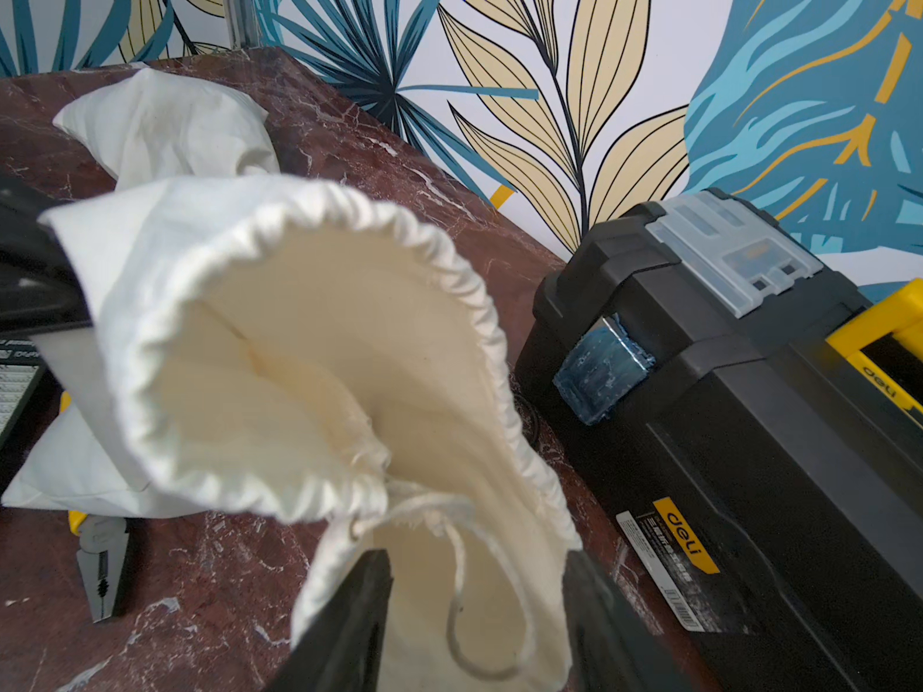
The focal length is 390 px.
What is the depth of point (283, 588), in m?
0.253
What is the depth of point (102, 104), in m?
0.355
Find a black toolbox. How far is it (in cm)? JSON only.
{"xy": [849, 576], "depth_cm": 19.5}
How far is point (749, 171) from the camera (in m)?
0.382
